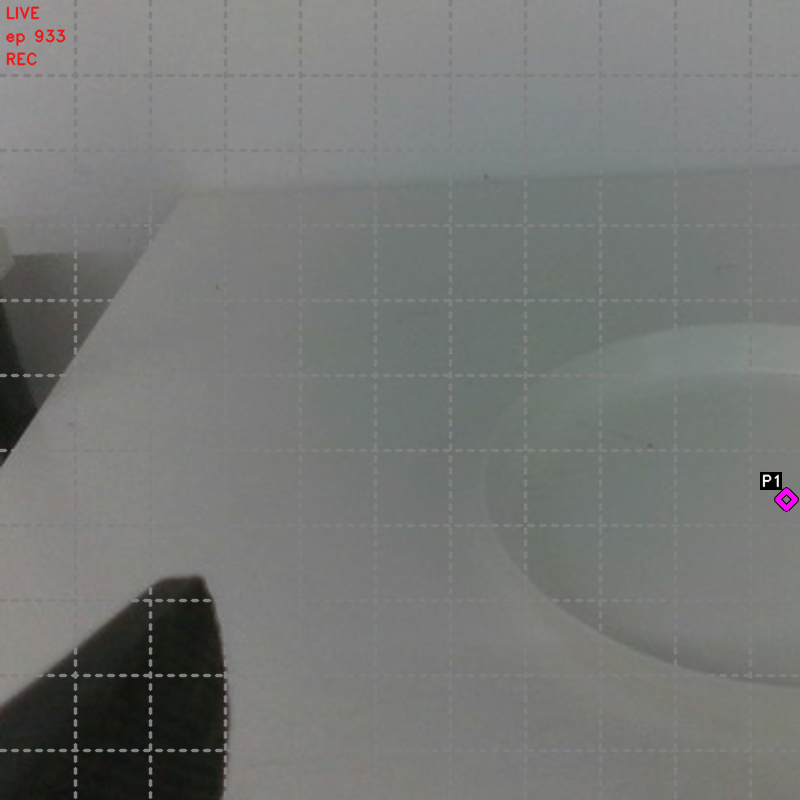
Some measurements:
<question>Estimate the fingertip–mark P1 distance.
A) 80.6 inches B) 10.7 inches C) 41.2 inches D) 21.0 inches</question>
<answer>B</answer>
